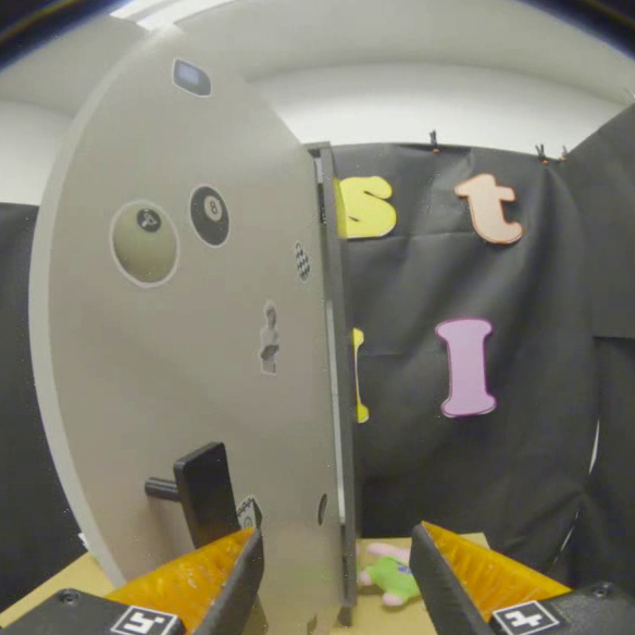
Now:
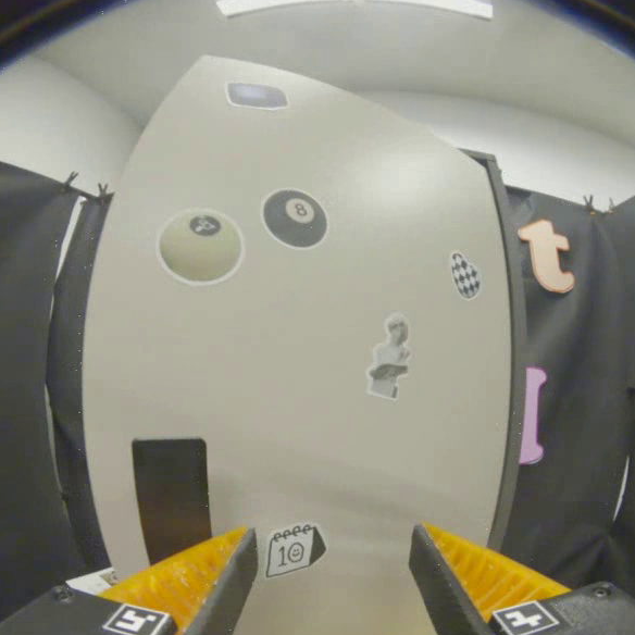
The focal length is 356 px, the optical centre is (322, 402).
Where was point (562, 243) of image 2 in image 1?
[507, 194]
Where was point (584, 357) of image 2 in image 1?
[537, 307]
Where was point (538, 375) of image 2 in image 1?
[480, 327]
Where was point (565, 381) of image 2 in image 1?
[517, 331]
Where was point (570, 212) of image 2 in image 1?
[518, 163]
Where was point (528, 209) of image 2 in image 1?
[468, 165]
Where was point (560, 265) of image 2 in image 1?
[505, 217]
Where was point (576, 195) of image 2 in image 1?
[526, 145]
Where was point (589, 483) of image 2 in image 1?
[556, 435]
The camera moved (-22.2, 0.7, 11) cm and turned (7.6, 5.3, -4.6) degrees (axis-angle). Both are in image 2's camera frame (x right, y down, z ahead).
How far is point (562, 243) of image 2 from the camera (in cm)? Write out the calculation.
Same point in image 1: (507, 194)
Lens distortion: too large to triangulate
Estimated depth: about 82.8 cm
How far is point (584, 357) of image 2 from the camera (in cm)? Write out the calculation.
Same point in image 1: (537, 307)
Lens distortion: too large to triangulate
Estimated depth: about 85.3 cm
